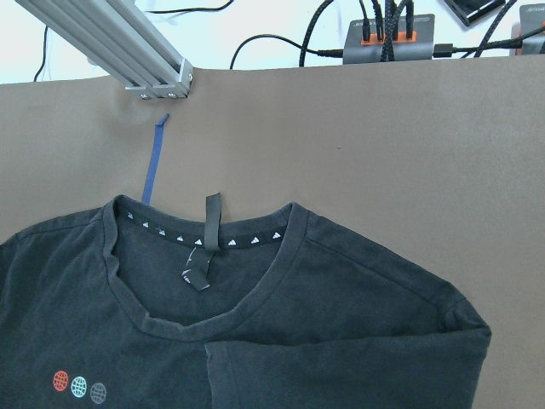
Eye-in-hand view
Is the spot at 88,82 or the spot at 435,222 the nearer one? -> It's the spot at 435,222.
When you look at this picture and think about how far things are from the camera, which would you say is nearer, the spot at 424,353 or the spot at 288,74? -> Should be the spot at 424,353.
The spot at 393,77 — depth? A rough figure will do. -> Maybe 0.34 m.
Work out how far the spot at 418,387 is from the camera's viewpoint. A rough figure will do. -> I'd estimate 0.26 m.
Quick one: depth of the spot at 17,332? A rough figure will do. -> Roughly 0.39 m from the viewpoint.
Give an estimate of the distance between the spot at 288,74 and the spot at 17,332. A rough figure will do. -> Just about 0.37 m.
